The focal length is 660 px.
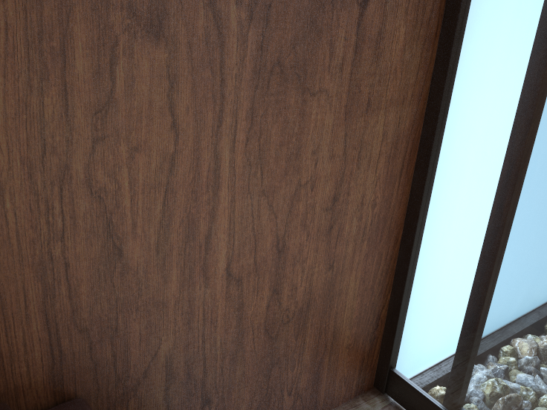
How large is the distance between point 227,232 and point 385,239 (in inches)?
22.8

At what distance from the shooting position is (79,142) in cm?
115

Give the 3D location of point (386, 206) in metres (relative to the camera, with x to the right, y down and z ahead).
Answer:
(0.31, 0.00, 1.81)

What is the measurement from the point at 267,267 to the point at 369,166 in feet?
1.22

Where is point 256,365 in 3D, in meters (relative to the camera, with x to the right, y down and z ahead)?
(-0.05, 0.42, 1.73)

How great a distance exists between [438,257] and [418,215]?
127 mm

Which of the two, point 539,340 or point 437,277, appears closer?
point 539,340

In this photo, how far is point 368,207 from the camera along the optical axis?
69.2 inches

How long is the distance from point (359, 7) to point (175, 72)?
474 mm

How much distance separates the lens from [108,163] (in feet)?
3.95

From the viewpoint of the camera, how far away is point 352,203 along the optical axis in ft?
5.61

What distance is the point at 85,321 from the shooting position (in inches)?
52.1

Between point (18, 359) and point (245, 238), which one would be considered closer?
point (18, 359)

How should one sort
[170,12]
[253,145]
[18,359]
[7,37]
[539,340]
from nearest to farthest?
1. [7,37]
2. [170,12]
3. [18,359]
4. [253,145]
5. [539,340]

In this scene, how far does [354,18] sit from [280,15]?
21 cm

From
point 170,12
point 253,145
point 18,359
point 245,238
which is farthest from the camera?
point 245,238

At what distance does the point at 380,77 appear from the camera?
5.17 ft

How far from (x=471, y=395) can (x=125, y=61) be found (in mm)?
1338

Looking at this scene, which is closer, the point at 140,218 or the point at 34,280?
the point at 34,280

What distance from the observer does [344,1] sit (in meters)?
1.40

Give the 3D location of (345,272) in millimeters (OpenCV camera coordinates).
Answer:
(196, 185, 1813)

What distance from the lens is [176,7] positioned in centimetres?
116

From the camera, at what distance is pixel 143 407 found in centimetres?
153
